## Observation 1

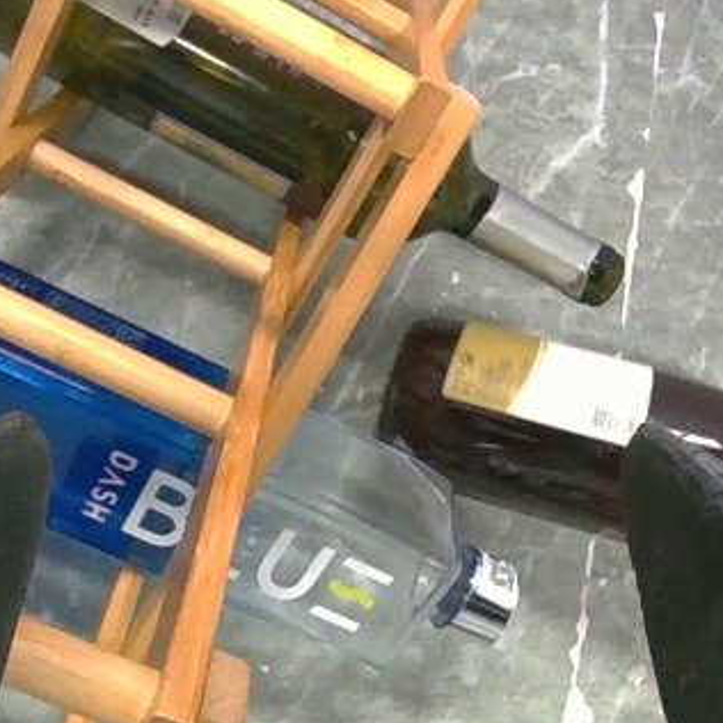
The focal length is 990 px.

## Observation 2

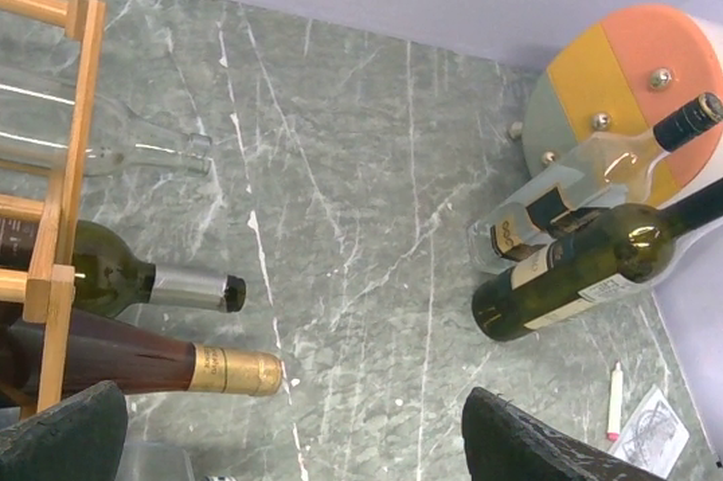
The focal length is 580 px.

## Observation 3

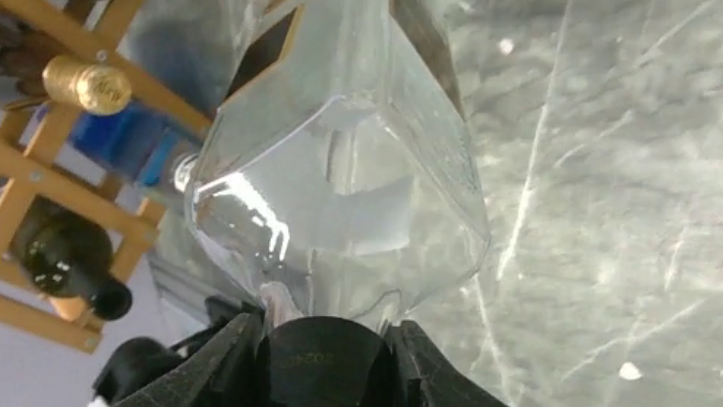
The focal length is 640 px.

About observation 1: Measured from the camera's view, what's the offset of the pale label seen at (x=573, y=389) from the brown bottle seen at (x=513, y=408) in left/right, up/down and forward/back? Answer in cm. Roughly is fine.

right 2; up 1; back 0

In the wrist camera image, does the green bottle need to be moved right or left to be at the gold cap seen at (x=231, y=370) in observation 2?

left

